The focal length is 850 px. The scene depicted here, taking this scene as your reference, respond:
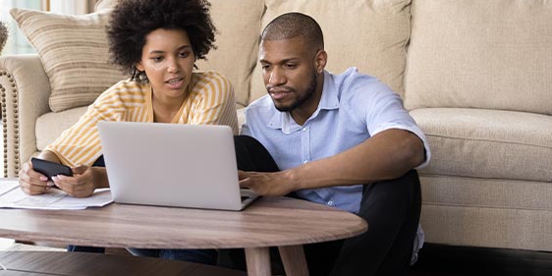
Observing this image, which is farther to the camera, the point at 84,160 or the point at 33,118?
the point at 33,118

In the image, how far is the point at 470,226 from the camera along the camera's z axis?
8.40ft

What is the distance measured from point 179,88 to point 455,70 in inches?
53.8

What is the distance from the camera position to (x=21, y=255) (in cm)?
191

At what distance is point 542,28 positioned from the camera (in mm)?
3101

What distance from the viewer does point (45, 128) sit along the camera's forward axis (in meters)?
2.91

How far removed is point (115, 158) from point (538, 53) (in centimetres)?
191

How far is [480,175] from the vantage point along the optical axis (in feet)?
8.38

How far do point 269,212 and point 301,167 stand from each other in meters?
0.25

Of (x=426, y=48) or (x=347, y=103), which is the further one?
(x=426, y=48)

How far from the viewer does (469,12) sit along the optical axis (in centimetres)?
321

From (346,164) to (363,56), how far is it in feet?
4.63

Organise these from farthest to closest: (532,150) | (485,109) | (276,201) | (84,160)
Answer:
(485,109), (532,150), (84,160), (276,201)

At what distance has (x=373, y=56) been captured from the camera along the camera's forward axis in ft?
10.6

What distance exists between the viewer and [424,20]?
3.28m

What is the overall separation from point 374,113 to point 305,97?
186 mm

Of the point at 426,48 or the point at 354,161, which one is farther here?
the point at 426,48

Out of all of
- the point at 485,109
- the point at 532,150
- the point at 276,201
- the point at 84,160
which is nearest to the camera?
the point at 276,201

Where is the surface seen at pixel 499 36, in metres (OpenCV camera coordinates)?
(0.81, -0.37, 3.12)

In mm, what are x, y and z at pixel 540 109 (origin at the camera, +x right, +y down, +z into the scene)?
(935, -101, 3026)

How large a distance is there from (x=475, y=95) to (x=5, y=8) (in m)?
4.28

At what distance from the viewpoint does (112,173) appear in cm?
168

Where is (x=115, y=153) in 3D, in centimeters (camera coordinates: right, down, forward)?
(-31, 3, 166)
